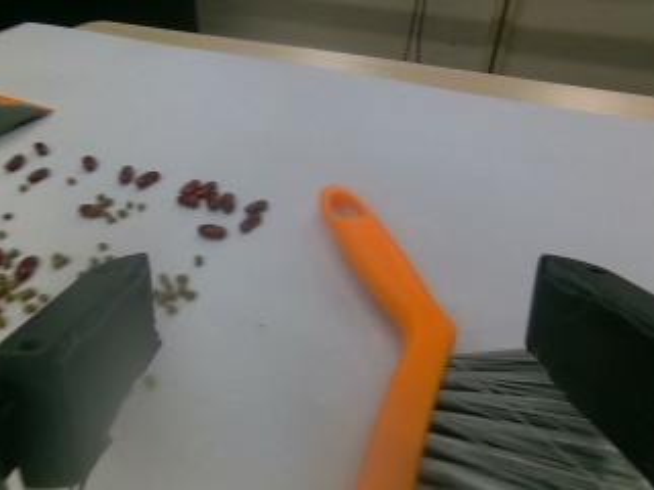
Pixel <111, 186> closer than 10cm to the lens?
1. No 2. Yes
1
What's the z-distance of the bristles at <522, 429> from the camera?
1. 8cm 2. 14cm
2
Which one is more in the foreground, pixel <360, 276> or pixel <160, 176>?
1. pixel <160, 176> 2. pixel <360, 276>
2
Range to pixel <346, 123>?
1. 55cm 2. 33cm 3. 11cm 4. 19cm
2
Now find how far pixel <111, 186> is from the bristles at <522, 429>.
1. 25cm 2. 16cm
1
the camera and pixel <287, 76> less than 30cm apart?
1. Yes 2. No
2
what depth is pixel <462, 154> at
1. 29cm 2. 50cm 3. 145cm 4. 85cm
1
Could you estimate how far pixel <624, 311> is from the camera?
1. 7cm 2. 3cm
1
